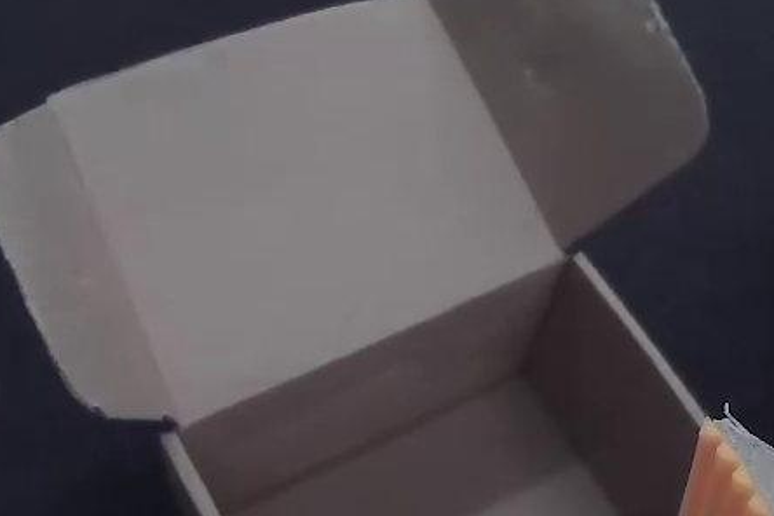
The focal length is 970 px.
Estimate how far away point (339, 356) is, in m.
0.33
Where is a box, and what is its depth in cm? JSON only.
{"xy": [283, 236], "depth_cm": 34.0}
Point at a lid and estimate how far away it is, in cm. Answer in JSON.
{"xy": [237, 210], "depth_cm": 33.8}
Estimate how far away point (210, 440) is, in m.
0.33
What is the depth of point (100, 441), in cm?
40.7
